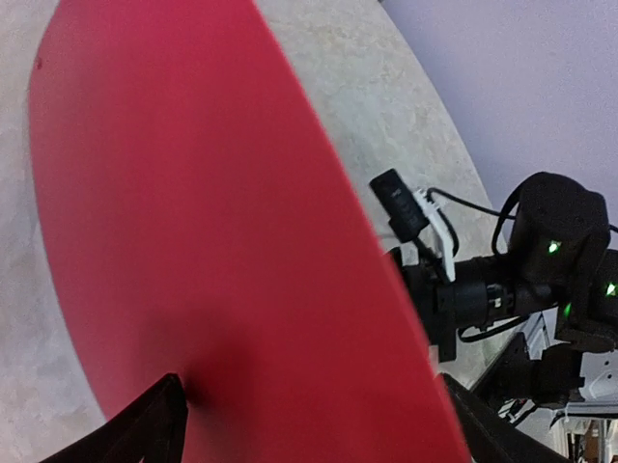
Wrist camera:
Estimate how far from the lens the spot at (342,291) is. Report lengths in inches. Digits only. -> 2.6
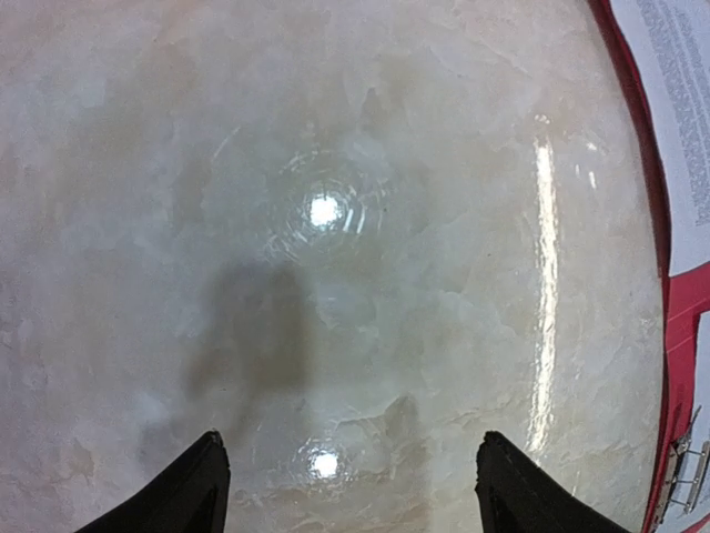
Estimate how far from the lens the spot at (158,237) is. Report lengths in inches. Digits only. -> 5.3
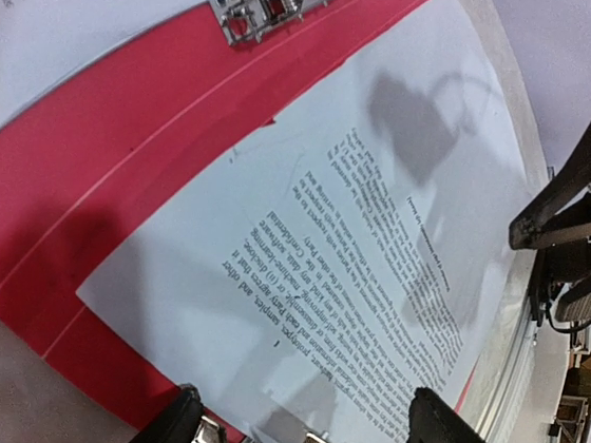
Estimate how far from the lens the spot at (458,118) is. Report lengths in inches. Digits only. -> 8.3
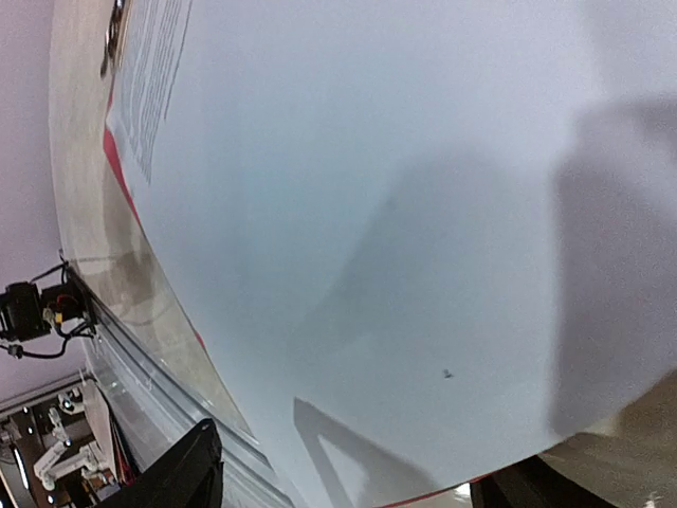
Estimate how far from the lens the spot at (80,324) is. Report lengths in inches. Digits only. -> 18.2
